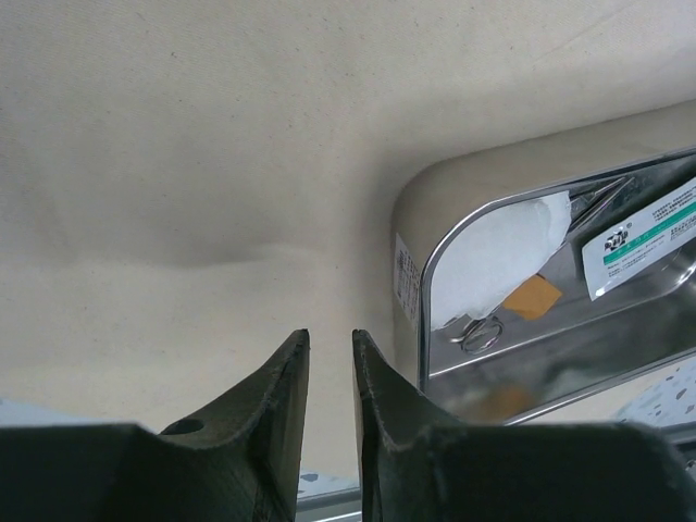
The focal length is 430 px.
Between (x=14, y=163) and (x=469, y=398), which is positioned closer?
(x=14, y=163)

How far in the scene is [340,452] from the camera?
0.943 feet

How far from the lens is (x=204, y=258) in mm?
165

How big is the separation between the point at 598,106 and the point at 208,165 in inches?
6.49

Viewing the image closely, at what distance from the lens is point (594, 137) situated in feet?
0.57

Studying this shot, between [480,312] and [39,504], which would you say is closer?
[39,504]

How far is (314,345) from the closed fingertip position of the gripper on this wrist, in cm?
6.8

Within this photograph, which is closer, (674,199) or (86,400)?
(86,400)

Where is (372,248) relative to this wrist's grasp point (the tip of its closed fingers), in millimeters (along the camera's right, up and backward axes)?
(16, 32, -41)

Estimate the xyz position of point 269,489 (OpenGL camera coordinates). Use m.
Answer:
(-0.013, -0.034, -0.063)

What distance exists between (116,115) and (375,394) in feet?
0.37

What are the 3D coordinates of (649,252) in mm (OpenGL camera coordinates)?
(172, 7, -245)

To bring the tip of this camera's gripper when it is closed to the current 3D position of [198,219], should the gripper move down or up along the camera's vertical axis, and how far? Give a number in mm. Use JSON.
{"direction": "up", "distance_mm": 41}

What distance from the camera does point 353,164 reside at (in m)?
0.16

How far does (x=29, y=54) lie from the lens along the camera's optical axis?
0.11 metres

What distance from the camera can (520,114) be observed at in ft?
0.57

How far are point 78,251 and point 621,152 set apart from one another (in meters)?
0.20

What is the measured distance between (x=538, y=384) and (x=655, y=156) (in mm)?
152

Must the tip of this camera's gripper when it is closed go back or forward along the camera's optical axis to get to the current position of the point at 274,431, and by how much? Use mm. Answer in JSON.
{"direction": "back", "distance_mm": 79}

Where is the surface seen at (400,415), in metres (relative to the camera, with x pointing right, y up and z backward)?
(0.008, -0.027, -0.076)

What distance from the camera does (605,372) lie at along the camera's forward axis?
257 millimetres

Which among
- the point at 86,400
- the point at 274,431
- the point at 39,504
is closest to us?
the point at 39,504

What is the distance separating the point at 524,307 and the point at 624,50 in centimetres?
12.9

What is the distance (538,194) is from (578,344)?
0.18 meters

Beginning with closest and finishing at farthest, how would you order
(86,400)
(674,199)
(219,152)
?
(219,152) → (86,400) → (674,199)

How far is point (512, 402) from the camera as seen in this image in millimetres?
248

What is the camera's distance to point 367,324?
8.56 inches
